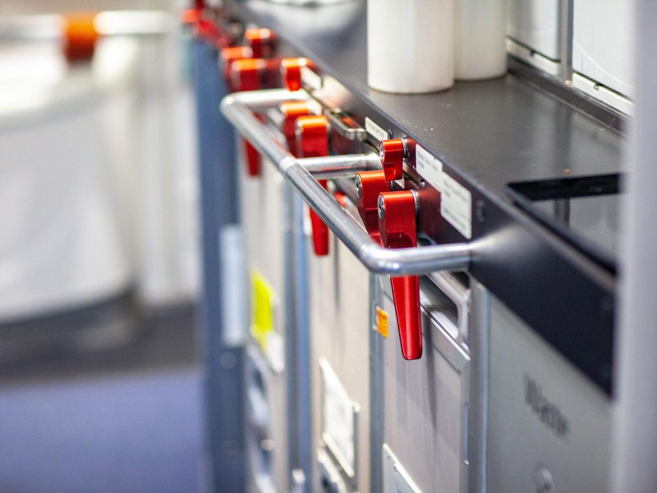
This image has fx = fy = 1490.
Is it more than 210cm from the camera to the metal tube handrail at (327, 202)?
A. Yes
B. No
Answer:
B. No
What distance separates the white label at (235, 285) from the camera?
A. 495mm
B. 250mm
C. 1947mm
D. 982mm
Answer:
C. 1947mm
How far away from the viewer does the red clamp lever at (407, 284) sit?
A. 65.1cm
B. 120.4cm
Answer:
B. 120.4cm
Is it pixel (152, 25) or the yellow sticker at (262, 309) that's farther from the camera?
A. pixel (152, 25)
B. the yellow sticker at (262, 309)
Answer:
A. pixel (152, 25)
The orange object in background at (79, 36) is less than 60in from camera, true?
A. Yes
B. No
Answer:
B. No
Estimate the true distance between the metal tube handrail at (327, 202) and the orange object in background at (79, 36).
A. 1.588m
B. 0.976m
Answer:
A. 1.588m
